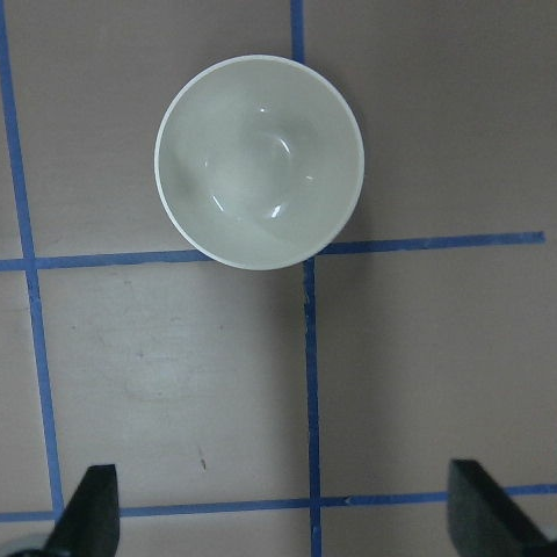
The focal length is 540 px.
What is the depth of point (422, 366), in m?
0.486
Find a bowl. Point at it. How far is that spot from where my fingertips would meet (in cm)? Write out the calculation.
Where the fingertips would meet: pixel (279, 473), depth ~ 16.0 cm
Bowl: pixel (259, 150), depth ~ 45.6 cm
Forward = object depth - fingertip depth = 45.6 - 16.0 = 29.6 cm
Right of the fingertips ~ 0.6 cm
Down from the fingertips ~ -16.8 cm
Total distance = sqrt(forward**2 + right**2 + down**2) = sqrt(29.6**2 + 0.6**2 + (-16.8)**2) = 34.0 cm
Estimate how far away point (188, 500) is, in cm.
50.7
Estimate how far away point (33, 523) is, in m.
0.509
